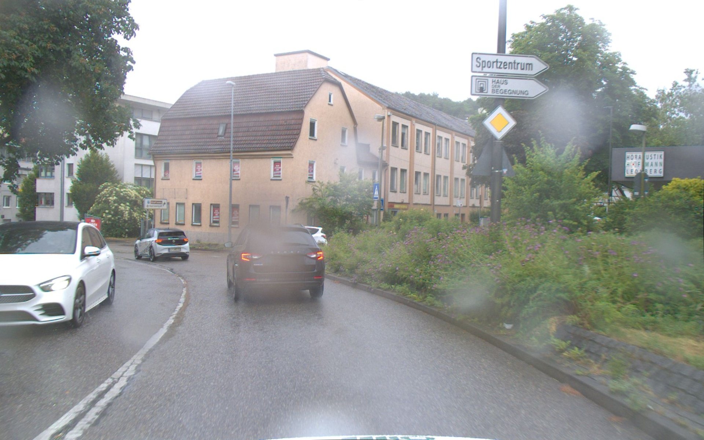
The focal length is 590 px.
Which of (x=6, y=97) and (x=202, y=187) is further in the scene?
(x=202, y=187)

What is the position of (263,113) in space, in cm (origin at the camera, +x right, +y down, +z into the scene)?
(-649, -675, 4087)

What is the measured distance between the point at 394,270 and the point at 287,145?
27159mm

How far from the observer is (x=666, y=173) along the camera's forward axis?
26.3 metres

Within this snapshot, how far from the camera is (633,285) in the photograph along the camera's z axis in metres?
6.94

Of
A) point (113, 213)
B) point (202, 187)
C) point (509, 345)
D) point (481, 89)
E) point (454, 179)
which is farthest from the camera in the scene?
point (454, 179)

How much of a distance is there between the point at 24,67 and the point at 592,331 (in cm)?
1164

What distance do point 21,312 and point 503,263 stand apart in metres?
6.64

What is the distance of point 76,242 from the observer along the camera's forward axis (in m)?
10.6

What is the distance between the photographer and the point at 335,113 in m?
42.6

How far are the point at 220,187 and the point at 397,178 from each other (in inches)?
647

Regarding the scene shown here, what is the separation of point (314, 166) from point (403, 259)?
29535 mm

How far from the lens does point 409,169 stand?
53467 mm

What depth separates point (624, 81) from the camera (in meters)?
40.4

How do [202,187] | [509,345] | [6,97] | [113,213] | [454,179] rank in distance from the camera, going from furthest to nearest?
[454,179] > [113,213] > [202,187] > [6,97] > [509,345]

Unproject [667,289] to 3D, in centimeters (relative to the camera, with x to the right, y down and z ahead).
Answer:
(363, 82, 693)

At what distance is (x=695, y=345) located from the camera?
5008 millimetres

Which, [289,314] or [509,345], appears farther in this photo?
[289,314]

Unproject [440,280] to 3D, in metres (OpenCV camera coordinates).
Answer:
(1.34, 0.99, 9.66)

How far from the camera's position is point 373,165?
47.4 meters

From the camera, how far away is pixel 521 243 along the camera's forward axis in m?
7.84

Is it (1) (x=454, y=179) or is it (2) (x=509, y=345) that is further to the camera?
(1) (x=454, y=179)

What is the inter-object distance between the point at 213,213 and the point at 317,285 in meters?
33.1
